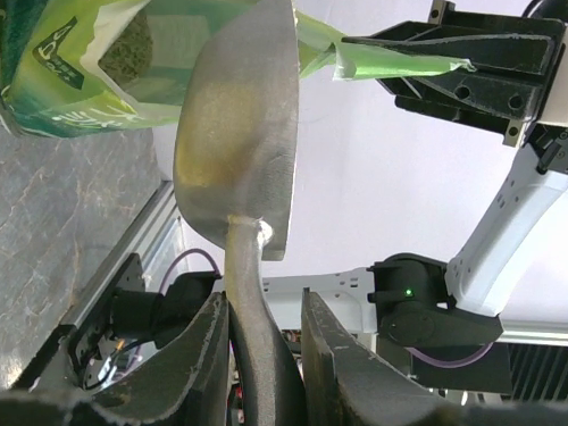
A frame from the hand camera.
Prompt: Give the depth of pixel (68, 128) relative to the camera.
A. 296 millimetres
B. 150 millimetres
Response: A.

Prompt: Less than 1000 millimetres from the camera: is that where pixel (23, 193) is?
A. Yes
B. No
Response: A.

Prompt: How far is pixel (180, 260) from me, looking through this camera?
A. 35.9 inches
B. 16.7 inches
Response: A.

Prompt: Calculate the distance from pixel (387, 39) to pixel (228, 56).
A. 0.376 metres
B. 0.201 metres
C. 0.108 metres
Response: B.

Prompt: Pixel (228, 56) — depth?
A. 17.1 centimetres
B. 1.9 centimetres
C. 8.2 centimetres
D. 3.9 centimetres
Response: A.

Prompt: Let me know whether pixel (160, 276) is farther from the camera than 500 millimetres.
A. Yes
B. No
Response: A.

